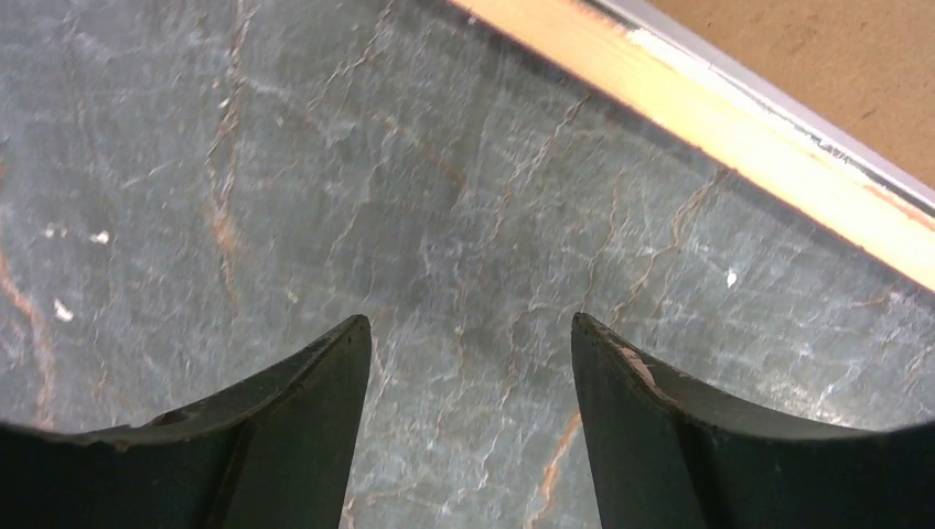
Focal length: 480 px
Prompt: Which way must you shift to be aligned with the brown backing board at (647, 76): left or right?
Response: Right.

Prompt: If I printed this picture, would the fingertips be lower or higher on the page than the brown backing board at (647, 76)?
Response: Lower.

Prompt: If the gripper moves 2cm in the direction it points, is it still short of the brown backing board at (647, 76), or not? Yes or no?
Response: Yes.

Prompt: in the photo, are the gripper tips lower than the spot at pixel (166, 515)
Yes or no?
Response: No.

